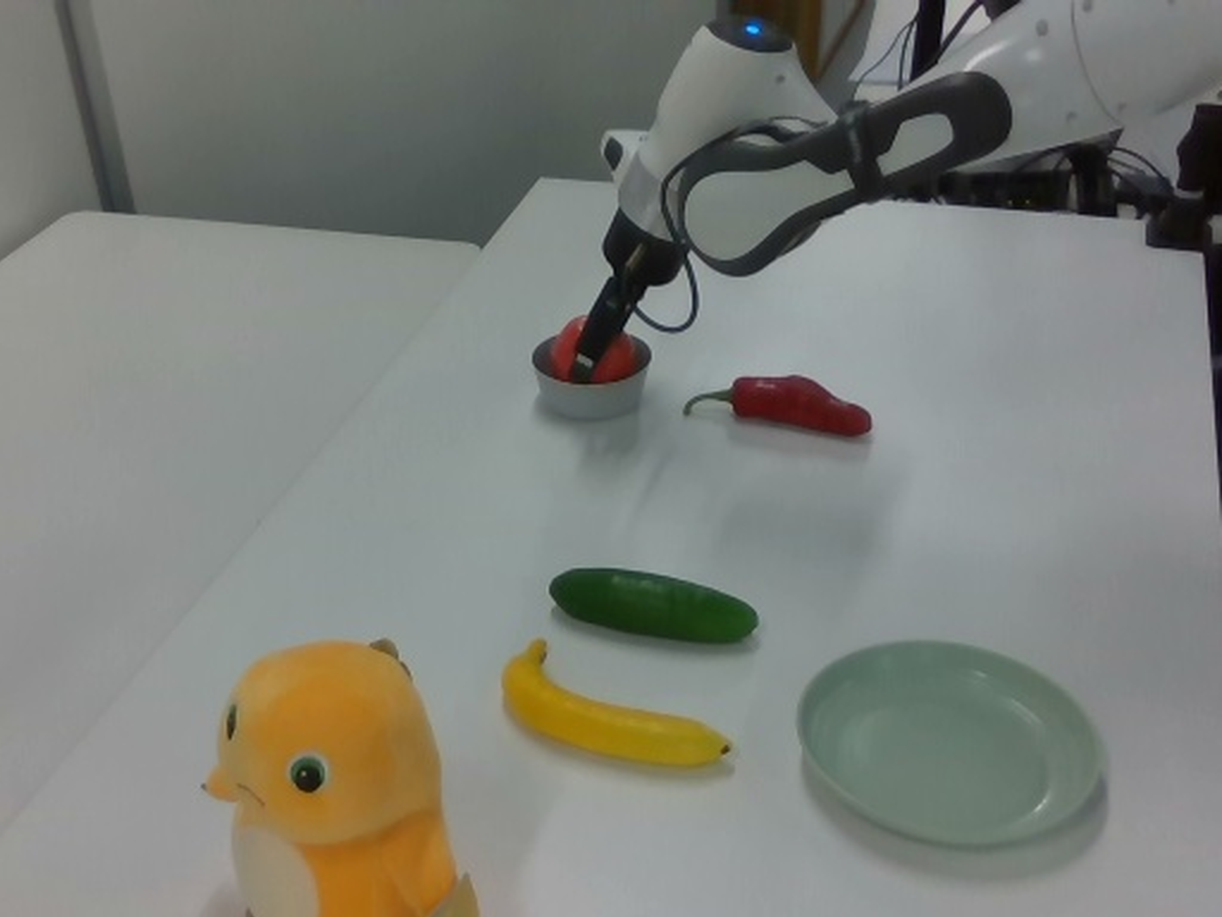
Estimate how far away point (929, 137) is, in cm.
100.9
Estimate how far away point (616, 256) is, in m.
1.293
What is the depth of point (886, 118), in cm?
102.0
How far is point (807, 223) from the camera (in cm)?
108.2
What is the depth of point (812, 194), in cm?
106.6
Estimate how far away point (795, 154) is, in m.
1.062
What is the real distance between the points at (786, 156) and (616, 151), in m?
0.247
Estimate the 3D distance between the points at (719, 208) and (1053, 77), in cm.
24.3
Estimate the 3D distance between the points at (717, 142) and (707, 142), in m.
0.008
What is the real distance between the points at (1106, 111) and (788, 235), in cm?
22.7
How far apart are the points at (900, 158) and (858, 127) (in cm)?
3.8
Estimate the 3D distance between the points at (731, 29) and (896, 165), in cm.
20.8
